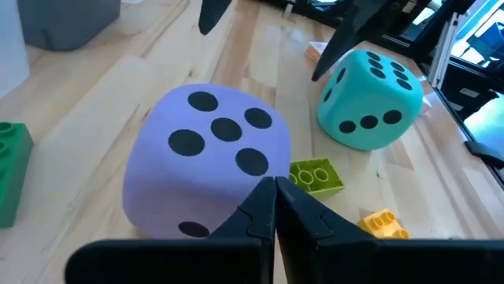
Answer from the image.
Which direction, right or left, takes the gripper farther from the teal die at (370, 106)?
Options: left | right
left
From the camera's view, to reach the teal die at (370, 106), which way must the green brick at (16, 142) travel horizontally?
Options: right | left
right
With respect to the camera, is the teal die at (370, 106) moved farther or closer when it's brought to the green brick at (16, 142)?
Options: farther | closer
closer
